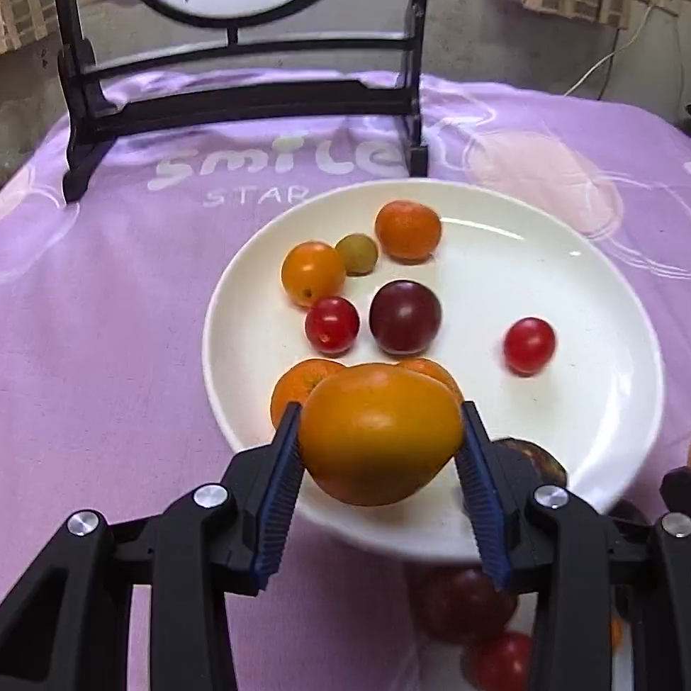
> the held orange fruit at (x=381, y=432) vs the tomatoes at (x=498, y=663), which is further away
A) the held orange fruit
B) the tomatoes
B
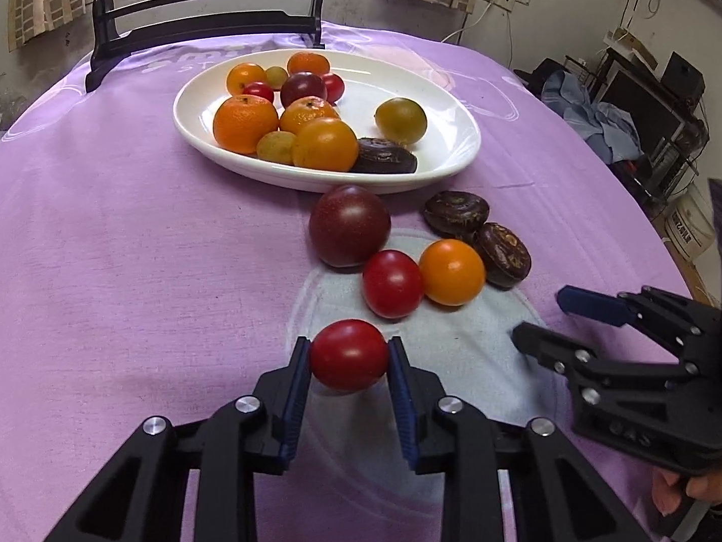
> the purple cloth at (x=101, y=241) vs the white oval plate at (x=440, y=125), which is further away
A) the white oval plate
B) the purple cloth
A
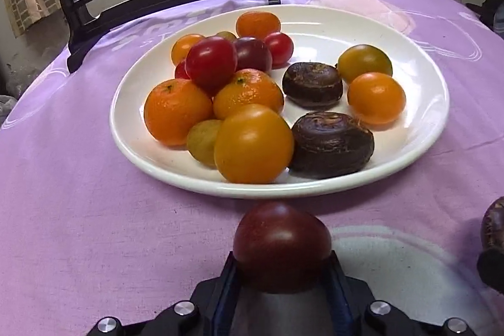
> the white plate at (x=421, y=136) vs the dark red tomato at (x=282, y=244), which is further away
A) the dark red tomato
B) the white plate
B
